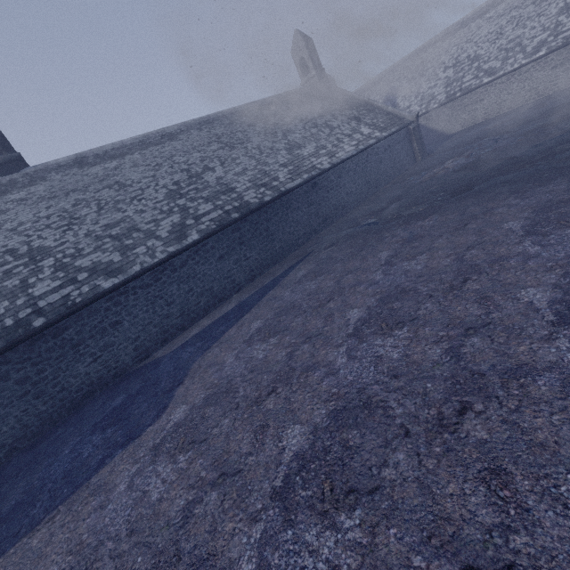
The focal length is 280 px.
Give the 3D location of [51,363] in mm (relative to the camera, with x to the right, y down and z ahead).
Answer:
(-7364, 2483, 8977)

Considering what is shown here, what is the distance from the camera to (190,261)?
11625mm

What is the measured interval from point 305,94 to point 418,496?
86.4 feet

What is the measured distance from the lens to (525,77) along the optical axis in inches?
892

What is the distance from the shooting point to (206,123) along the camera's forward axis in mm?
18406

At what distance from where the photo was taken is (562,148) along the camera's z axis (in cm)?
1053

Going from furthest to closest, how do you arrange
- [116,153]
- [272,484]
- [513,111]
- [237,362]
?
1. [513,111]
2. [116,153]
3. [237,362]
4. [272,484]

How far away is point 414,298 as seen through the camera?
635 cm

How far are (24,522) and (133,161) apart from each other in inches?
586

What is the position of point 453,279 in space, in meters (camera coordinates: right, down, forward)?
(3.75, -0.13, 6.34)

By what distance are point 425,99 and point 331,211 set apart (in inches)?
868

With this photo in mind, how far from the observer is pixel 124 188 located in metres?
13.5

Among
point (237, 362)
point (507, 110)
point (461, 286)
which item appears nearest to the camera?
point (461, 286)

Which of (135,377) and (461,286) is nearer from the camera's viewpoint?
(461,286)

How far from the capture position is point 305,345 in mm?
6676

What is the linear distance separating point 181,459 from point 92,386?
6.38m

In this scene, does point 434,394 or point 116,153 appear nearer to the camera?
point 434,394

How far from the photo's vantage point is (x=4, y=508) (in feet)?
20.9

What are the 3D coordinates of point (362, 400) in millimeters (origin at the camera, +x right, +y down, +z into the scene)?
(1243, 1840, 4547)

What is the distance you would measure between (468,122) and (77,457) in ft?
116

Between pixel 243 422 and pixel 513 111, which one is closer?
pixel 243 422

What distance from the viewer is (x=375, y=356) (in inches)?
208

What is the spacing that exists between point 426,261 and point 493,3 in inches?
1347
